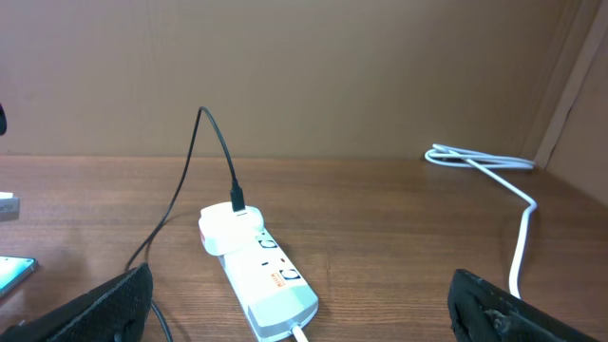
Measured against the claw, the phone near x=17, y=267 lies left.
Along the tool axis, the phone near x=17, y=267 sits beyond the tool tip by 7.1 inches.
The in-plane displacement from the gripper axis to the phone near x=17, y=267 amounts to 12.0 inches left and 6.3 inches down.
